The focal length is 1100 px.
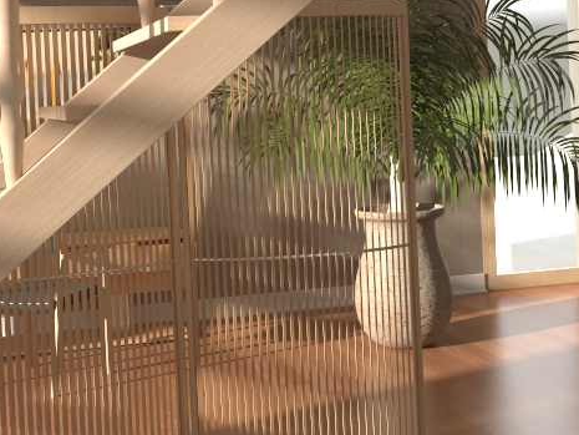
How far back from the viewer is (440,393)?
5.03 m

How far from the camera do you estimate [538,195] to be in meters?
7.47

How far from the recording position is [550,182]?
7.49 meters

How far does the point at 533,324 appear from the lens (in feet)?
20.8

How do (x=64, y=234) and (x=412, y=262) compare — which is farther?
(x=412, y=262)

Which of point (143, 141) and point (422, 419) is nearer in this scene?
point (143, 141)

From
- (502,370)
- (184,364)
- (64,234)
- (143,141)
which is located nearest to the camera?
(143,141)

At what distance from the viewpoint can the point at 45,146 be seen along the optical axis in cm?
298

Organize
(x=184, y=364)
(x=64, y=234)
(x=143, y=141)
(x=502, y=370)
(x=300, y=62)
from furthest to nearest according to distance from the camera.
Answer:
(x=300, y=62) → (x=502, y=370) → (x=184, y=364) → (x=64, y=234) → (x=143, y=141)

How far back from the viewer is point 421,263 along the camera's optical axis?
5.74 m

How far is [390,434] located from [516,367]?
3.91 feet

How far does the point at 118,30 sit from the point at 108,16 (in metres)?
0.05

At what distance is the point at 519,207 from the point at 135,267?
458 cm

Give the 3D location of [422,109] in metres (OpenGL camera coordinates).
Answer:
(0.70, 0.57, -5.79)

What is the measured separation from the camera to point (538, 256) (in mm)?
7509

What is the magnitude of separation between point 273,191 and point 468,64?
5.90 ft

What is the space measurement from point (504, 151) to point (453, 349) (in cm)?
107

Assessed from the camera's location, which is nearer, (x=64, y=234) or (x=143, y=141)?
(x=143, y=141)

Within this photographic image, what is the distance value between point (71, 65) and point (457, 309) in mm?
4155

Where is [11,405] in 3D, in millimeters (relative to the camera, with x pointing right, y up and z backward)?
(-794, -534, -3188)

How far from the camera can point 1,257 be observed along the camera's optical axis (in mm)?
2070

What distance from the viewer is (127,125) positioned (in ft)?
6.93

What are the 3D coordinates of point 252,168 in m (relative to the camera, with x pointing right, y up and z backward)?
(-0.11, 0.15, -3.36)
